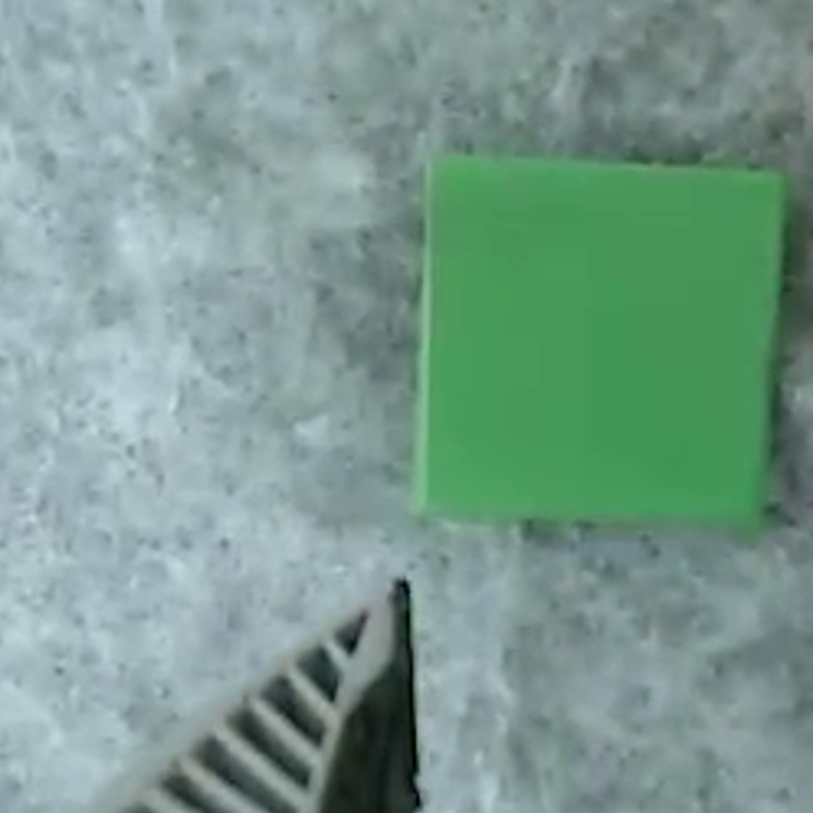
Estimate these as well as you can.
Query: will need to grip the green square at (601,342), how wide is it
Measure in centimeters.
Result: About 3.2 cm, judging by the image.
